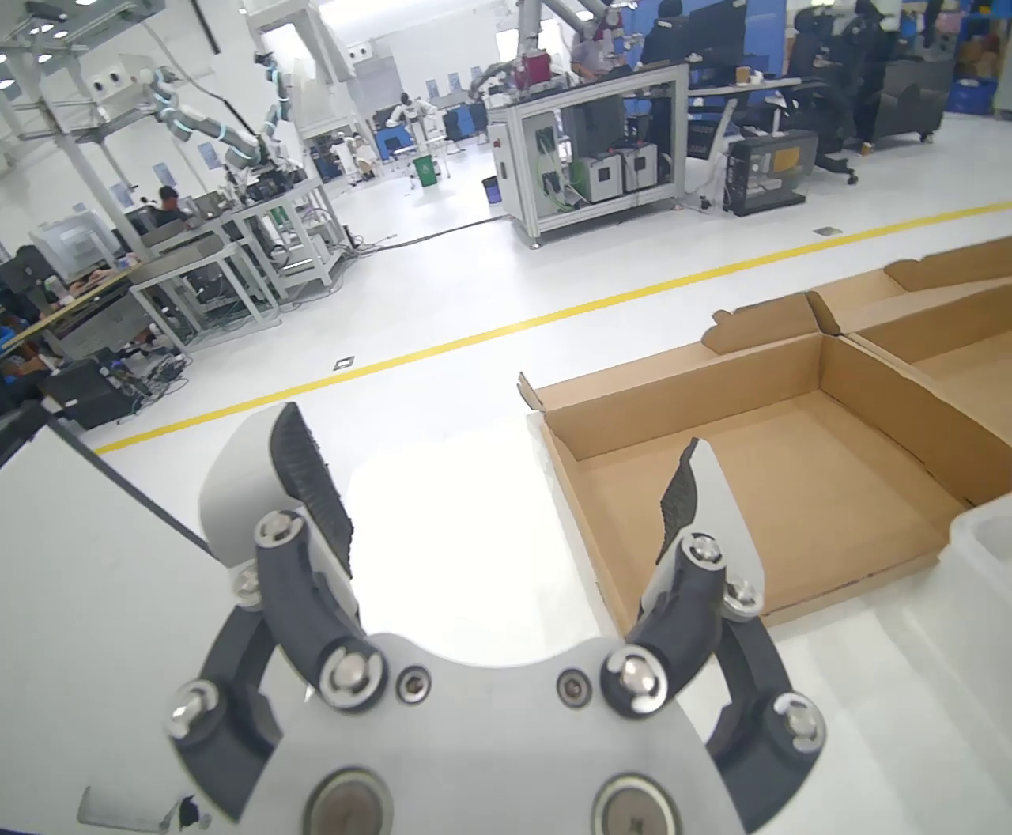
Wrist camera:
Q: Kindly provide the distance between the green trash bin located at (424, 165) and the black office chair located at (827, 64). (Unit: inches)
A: 192.8 inches
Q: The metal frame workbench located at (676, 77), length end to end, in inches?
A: 48.6 inches
